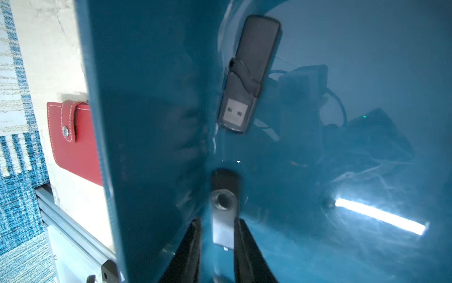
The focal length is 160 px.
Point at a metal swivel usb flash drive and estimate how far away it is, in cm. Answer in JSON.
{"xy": [224, 208], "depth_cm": 9.6}
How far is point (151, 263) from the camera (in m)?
0.075
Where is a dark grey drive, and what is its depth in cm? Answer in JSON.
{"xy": [246, 73], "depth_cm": 7.6}
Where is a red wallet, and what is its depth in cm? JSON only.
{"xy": [73, 142], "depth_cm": 15.0}
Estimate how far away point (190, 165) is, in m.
0.087
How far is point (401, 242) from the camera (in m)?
0.072
